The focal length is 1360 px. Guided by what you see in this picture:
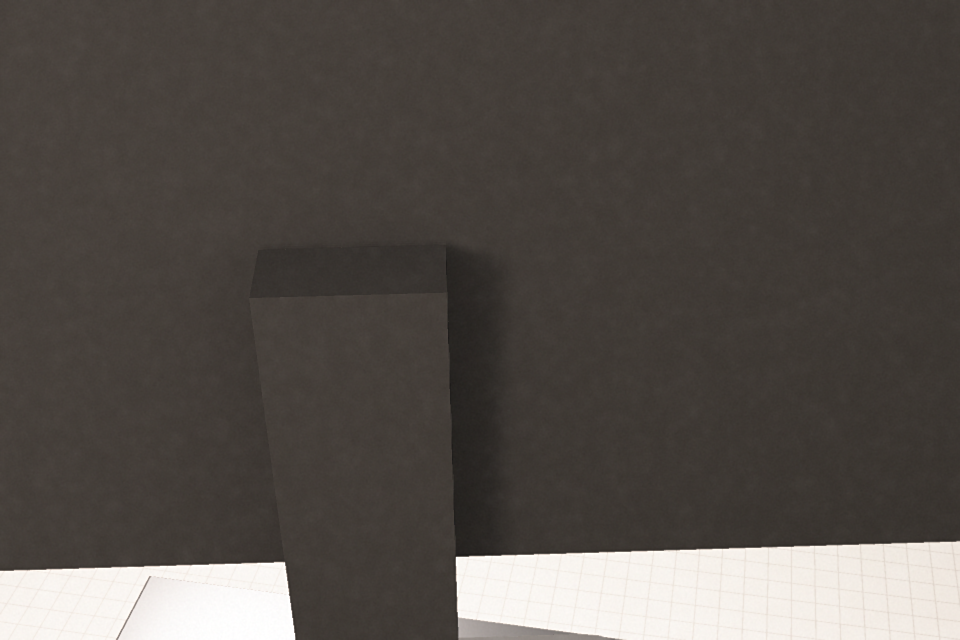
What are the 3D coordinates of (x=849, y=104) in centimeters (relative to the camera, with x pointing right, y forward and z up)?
(10.3, 37.9, 6.0)

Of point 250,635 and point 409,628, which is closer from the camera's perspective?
point 409,628

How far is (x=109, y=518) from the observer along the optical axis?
461 millimetres

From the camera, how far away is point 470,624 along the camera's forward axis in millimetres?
648

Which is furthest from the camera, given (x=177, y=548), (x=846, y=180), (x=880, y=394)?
(x=177, y=548)

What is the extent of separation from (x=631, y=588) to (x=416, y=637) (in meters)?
1.31

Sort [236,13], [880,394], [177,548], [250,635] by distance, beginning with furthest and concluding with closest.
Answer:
[250,635] > [177,548] > [880,394] > [236,13]

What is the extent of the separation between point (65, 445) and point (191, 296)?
0.07 m

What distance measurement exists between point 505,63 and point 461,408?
0.396 ft

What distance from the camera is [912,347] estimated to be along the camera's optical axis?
429mm

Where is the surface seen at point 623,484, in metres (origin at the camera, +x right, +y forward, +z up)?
(0.048, 0.459, -0.056)

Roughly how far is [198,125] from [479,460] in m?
0.15

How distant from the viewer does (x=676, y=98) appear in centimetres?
37.7

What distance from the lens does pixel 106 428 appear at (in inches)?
17.27

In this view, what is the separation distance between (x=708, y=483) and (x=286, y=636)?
267 mm

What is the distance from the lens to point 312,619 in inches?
17.89

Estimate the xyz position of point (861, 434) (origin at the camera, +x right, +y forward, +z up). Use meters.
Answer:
(0.126, 0.450, -0.038)

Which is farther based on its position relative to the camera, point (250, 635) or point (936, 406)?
point (250, 635)

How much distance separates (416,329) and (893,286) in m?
0.15

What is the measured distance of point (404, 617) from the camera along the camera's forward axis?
0.46 metres

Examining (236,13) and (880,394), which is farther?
(880,394)

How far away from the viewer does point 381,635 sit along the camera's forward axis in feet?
1.51

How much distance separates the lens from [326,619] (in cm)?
45.5
